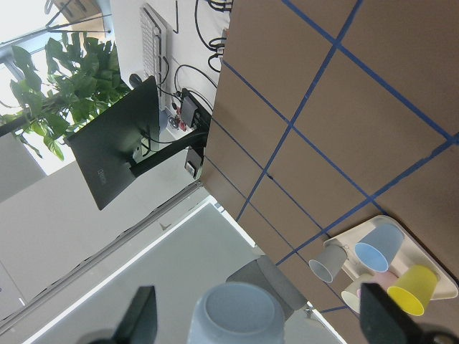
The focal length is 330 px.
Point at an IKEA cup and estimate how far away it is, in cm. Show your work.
Pixel: (378, 247)
Endpoints: (366, 266), (389, 224)
Apparent span = √((389 − 366)² + (266 − 224)²) = 48 px
Actual span ≈ 10.3 cm
Depth = focal length × actual span / apparent span = 330 × 10.3 / 48 = 70.8 cm
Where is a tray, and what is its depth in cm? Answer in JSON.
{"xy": [412, 254], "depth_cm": 70.8}
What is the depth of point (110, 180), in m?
1.164
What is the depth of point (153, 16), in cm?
106.7
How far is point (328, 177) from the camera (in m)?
0.777
